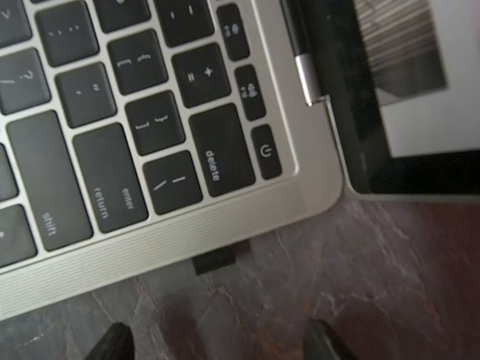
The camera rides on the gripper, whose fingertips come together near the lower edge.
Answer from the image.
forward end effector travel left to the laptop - 3.6 cm
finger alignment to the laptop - 4.3 cm to the left, then 6.4 cm up
